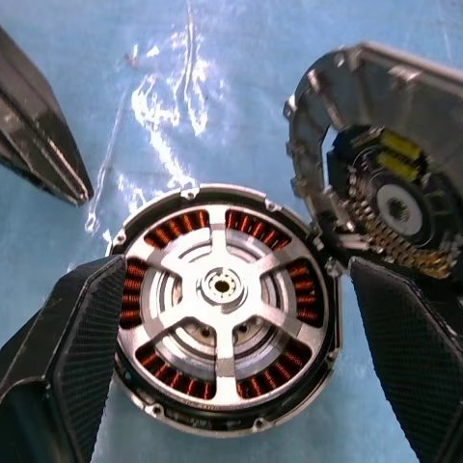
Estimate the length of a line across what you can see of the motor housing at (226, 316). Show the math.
True span: about 9.4 cm
Edge pixels: (219, 184), (234, 436)
Apparent span = sqrt((234 - 219)^2 + (436 - 184)^2) = 252 px
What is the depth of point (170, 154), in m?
0.204
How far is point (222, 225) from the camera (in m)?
0.157
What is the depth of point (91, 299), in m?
0.076
